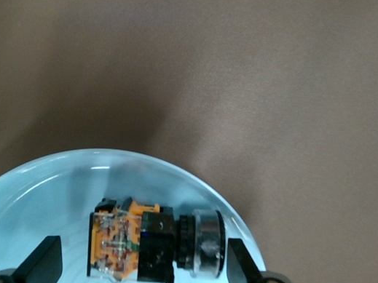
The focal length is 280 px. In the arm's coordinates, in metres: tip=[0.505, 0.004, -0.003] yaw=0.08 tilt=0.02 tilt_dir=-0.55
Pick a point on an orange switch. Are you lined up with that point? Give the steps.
Orange switch: pixel (149, 242)
Spot straight below the gripper: (146, 246)
Gap right in the image ≈ 0.003 m
Gap up in the image ≈ 0.016 m
Image right, in the arm's axes = (cos(yaw), sin(yaw)) = (cos(0.08), sin(0.08)) = (0.997, 0.080)
Image up, in the arm's axes = (-sin(yaw), cos(yaw)) = (-0.080, 0.997)
Move = gap right × image right + gap up × image up = 0.003 × (0.997, 0.080) + 0.016 × (-0.080, 0.997) = (0.002, 0.016) m
Target = tip + move = (0.505, 0.004) + (0.002, 0.016) = (0.507, 0.020) m
Distance to move = √(0.002² + 0.016²) = 0.016 m
Lined up (within 0.02 m)? 0.016 < 0.02, so yes
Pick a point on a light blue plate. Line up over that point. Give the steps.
Light blue plate: pixel (19, 201)
Spot straight below the gripper: (146, 246)
Gap right in the image ≈ -0.070 m
Gap up in the image ≈ 0.030 m
Image right, in the arm's axes = (cos(yaw), sin(yaw)) = (cos(0.08), sin(0.08)) = (0.997, 0.080)
Image up, in the arm's axes = (-sin(yaw), cos(yaw)) = (-0.080, 0.997)
Move = gap right × image right + gap up × image up = -0.070 × (0.997, 0.080) + 0.030 × (-0.080, 0.997) = (-0.072, 0.024) m
Target = tip + move = (0.505, 0.004) + (-0.072, 0.024) = (0.433, 0.028) m
Distance to move = √((-0.072)² + 0.024²) = 0.076 m
Already lined up (within 0.02 m)? 0.076 ≥ 0.02, so no
